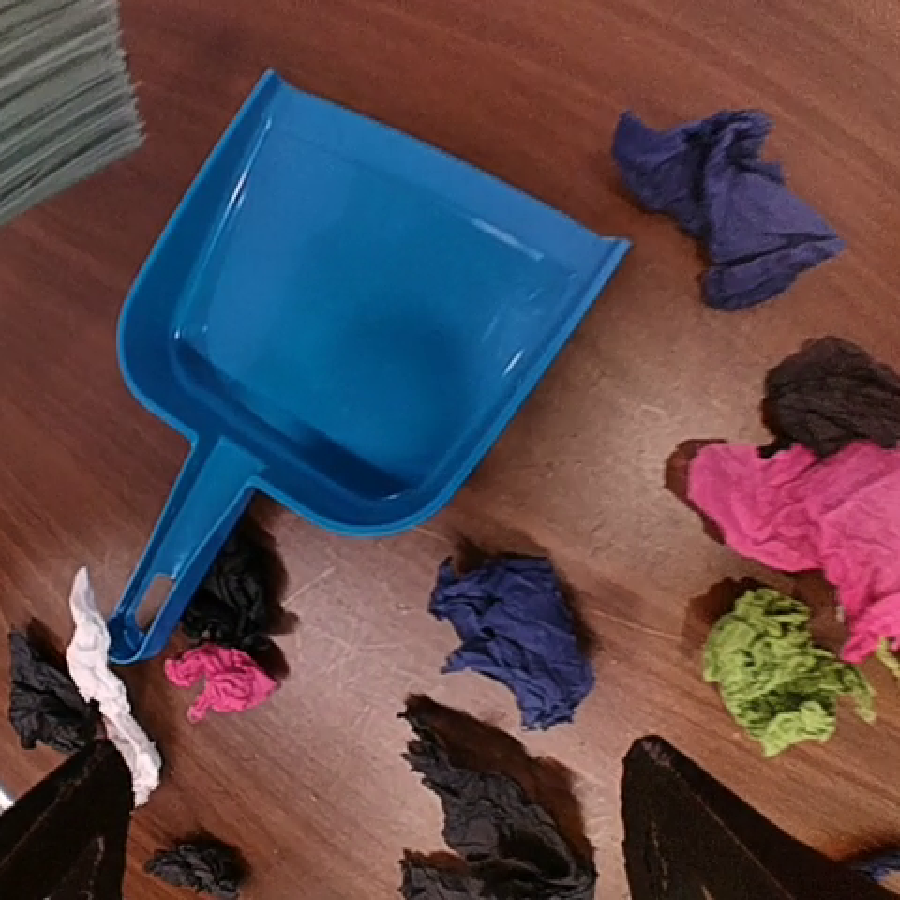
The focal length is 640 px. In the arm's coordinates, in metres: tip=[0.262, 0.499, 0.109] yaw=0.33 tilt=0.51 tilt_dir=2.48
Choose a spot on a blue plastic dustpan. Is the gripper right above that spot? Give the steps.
Blue plastic dustpan: at (349, 308)
Where the gripper would land: (455, 651)
Error right in the picture ~ -0.033 m
Error up in the picture ~ 0.097 m
Picture right, in the arm's axes = (cos(yaw), sin(yaw)) = (cos(0.33), sin(0.33)) = (0.946, 0.324)
Picture up, in the arm's axes = (-sin(yaw), cos(yaw)) = (-0.324, 0.946)
Move = error right * picture right + error up * picture up = -0.033 * (0.946, 0.324) + 0.097 * (-0.324, 0.946) = (-0.063, 0.081) m
Target = tip + move = (0.262, 0.499) + (-0.063, 0.081) = (0.199, 0.580) m
Length of the move = sqrt((-0.063)**2 + 0.081**2) = 0.103 m
Lined up (within 0.02 m)? 0.103 >= 0.02, so no
